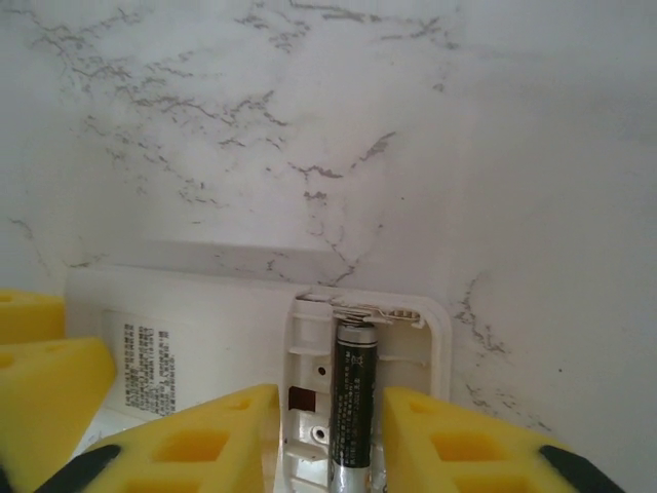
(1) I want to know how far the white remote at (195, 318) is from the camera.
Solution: About 11.1 centimetres from the camera.
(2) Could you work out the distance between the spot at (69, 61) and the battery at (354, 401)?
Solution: Estimated: 16.5 centimetres.
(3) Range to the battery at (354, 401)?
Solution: Around 9.5 centimetres.
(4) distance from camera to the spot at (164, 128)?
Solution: Roughly 13.6 centimetres from the viewpoint.
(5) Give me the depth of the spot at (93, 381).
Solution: Somewhere near 11.5 centimetres.
